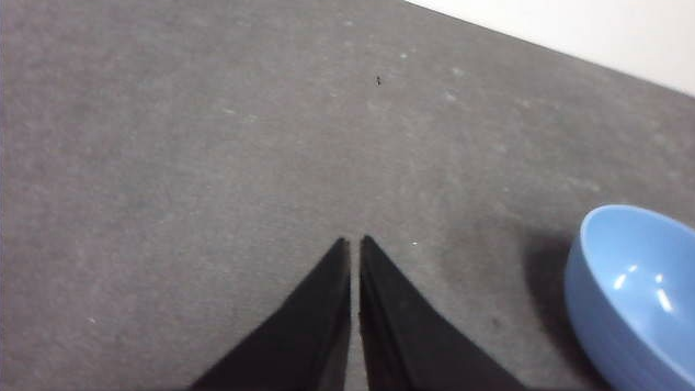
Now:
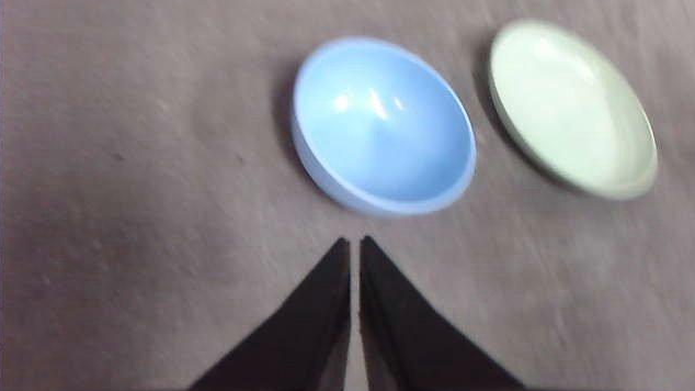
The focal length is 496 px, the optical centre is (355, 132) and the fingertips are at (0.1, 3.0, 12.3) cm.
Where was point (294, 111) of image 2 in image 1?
[577, 260]
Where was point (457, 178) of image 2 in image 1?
out of view
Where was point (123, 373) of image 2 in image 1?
out of view
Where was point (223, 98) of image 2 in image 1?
[473, 252]
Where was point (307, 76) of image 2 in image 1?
[586, 224]
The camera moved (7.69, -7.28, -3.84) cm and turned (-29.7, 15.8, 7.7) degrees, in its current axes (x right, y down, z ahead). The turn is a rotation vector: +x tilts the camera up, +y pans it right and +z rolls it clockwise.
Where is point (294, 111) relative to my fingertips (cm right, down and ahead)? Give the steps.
In image 1: (577, 260)
Lens distortion: small
Without the rotation = (577, 260) rotated by (29.7, -15.8, -7.7) degrees = (424, -24)
Disparity in y = -24 − 111 = -135 px
Pixels from centre = -24 − 132 = -156 px
Depth = (focal length × move down − pixels from centre × move ahead) / disparity = (496 × (-7.28) − (-156) × (-3.84)) / (-135) = (-3610.88 − 599.04) / (-135) = -4209.92 / (-135) = 31.2 cm
Right of the camera = (x − centre x) × depth / focal length = (294 − 355) × 31.2 / 496 = -3.8 cm
Down from the camera = (y − centre y) × depth / focal length = (111 − 132) × 31.2 / 496 = -1.3 cm
From the fingertips = (right, down, depth) − fingertips = (-3.8, -1.3, 31.2) − (0.1, 3.0, 12.3) = (-3.9, -4.3, 18.9) cm
Between the fingers? no
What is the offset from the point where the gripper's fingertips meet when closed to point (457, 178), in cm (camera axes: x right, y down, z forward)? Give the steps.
In image 1: out of view, so can't triangulate
Depth ≈ 34.0 cm
Right of the camera = (x − centre x) × depth / focal length = (457 − 355) × 34.0 / 496 = 7.0 cm
Down from the camera = (y − centre y) × depth / focal length = (178 − 132) × 34.0 / 496 = 3.2 cm
From the fingertips = (right, down, depth) − fingertips = (7.0, 3.2, 34.0) − (0.1, 3.0, 12.3) = (6.9, 0.2, 21.7) cm
Between the fingers? no
